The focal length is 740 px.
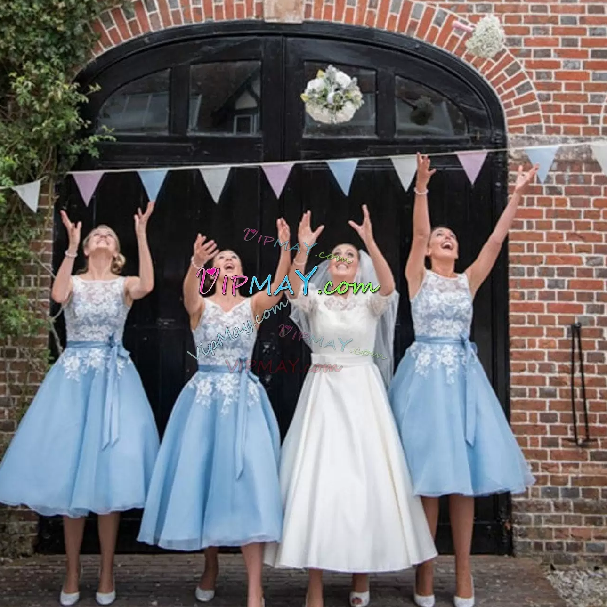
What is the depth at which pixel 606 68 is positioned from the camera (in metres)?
4.96

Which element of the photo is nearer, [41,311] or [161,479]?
[161,479]

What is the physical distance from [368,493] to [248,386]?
782mm

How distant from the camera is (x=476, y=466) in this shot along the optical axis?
12.0ft

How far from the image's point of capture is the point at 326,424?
3595 millimetres

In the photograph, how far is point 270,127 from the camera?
16.2 ft

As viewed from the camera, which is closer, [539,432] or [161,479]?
[161,479]

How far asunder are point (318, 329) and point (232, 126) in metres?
1.88

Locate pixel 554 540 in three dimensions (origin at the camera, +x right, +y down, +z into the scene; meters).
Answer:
(1.59, 1.50, 4.72)

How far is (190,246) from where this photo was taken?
192 inches

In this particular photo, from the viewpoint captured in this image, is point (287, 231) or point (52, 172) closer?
point (287, 231)

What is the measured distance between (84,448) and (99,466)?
0.12 m

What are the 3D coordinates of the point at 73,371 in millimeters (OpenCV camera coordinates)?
(-1190, 351, 3817)

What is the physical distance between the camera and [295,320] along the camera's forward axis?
3981mm

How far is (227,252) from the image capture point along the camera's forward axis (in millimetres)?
3907

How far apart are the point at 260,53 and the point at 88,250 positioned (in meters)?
1.92

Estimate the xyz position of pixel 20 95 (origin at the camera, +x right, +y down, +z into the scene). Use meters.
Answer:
(-1.73, -1.27, 4.48)

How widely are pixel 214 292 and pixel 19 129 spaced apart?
159 cm

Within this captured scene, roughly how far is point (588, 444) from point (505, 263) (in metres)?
1.27

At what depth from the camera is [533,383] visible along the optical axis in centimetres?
481

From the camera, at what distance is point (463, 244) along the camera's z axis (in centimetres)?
494
